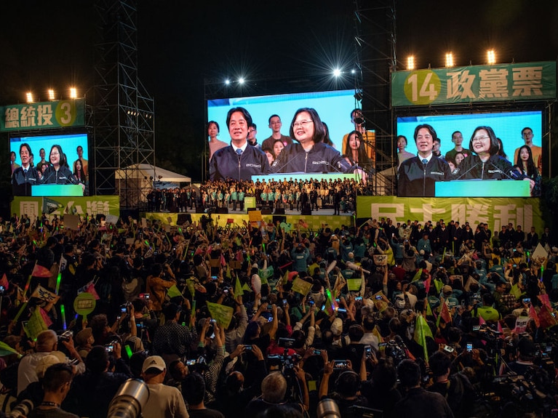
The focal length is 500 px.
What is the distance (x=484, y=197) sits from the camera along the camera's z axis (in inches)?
719

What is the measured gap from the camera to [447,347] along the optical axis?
4.37 m

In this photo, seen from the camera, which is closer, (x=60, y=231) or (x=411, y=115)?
(x=60, y=231)

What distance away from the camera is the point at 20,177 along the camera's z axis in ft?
90.2

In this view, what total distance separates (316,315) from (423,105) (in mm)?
15372

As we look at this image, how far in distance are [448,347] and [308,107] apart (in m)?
27.4

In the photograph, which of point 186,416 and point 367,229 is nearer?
point 186,416

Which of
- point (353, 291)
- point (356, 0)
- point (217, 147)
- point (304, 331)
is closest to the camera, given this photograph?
point (304, 331)

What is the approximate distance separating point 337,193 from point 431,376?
17.5 meters

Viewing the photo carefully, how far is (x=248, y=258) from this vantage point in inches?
393

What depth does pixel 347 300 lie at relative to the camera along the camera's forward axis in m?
7.01

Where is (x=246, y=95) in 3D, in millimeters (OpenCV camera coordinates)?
(-2005, -7120, 31702)

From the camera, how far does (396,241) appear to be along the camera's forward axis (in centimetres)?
1375

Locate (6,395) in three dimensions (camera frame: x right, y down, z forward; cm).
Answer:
(-228, 156, 425)

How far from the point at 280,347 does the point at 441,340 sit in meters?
1.97

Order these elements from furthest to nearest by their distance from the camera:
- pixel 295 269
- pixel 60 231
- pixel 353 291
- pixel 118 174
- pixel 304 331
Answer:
pixel 118 174, pixel 60 231, pixel 295 269, pixel 353 291, pixel 304 331

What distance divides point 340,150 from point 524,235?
15700 mm

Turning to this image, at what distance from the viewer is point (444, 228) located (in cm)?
1591

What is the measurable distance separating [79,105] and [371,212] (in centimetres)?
1608

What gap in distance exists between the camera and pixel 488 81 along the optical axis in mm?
19064

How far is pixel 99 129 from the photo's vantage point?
85.6ft

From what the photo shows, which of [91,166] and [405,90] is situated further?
[91,166]

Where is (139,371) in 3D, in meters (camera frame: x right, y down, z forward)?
(-1.17, 1.37, 4.26)
